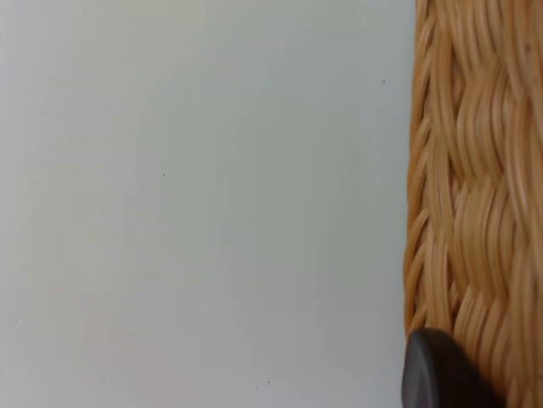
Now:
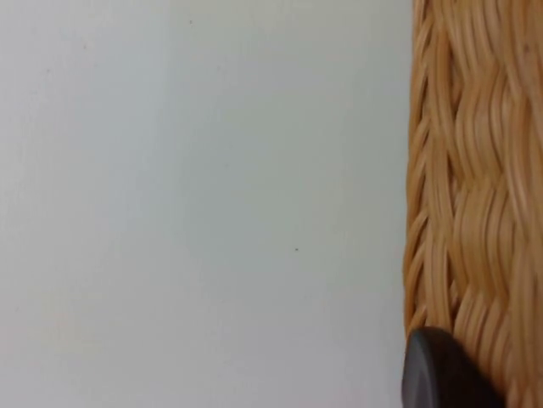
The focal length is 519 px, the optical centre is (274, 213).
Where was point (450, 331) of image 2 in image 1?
on the gripper
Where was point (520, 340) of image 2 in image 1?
on the gripper
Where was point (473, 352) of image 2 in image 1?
on the gripper
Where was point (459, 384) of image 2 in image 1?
on the gripper
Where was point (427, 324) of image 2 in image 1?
on the gripper
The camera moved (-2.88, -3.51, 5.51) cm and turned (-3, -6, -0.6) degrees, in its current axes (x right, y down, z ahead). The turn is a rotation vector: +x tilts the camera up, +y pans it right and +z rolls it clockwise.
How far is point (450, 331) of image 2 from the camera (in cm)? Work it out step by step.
Same point in image 1: it moves with the camera, so can't triangulate
Estimated depth ≈ 9.8 cm
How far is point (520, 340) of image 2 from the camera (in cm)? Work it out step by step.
Same point in image 1: it moves with the camera, so can't triangulate
Estimated depth ≈ 8.5 cm
